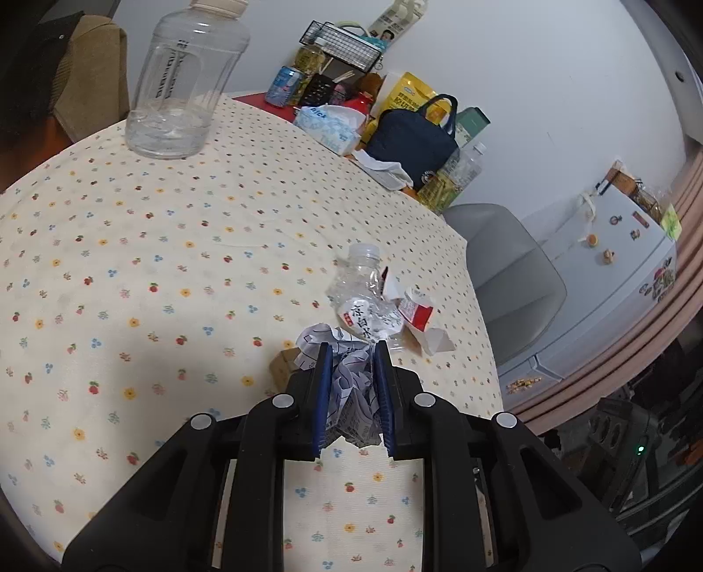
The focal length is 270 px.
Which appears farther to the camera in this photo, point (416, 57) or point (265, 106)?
point (416, 57)

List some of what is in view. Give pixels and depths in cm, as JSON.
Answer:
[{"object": "counter", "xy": [132, 264], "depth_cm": 15.5}]

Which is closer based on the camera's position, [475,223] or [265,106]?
[265,106]

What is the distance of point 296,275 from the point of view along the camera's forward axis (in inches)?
9.96

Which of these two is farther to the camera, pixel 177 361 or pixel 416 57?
pixel 416 57

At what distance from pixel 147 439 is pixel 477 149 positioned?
2.496 ft

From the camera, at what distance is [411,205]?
0.584 meters

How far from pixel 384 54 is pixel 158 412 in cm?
109.3

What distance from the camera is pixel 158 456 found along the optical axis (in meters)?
0.047

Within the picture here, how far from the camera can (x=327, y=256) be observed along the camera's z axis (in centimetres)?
29.7

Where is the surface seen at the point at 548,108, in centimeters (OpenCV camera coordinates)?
(82.3, -72.3, 72.4)

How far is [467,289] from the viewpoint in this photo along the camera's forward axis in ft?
1.592

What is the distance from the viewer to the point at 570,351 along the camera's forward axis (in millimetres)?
873

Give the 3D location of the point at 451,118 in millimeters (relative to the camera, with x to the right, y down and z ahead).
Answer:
(303, -493, 669)

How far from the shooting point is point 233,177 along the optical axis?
290mm

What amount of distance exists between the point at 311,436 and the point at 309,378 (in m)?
0.028

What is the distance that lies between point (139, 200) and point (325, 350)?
230mm

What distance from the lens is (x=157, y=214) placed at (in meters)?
0.195
